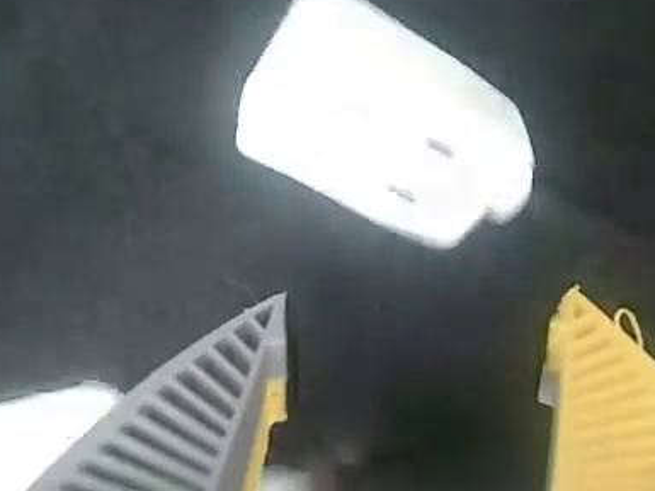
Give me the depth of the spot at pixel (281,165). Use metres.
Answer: 0.163
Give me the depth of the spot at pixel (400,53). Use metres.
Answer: 0.144
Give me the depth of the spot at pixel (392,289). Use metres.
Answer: 0.180
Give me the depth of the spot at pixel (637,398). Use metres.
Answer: 0.102
